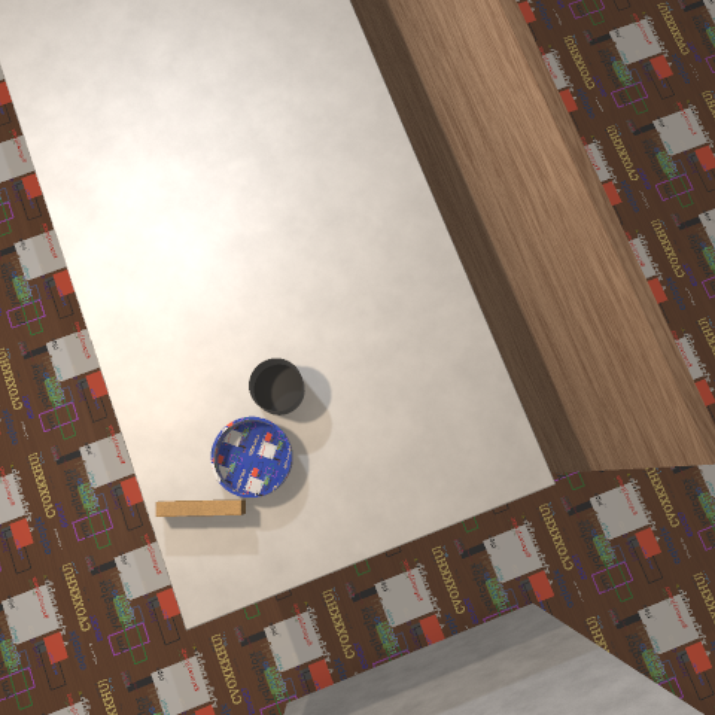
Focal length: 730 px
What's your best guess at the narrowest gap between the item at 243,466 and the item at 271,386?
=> 0.012 meters.
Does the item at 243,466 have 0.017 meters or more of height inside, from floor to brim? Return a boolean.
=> True
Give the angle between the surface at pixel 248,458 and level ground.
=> 0°.
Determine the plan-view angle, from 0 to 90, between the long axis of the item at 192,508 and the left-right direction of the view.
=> 1°.
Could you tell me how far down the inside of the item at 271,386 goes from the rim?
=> 0.051 meters.
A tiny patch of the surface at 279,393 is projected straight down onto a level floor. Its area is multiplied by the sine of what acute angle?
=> 90°.
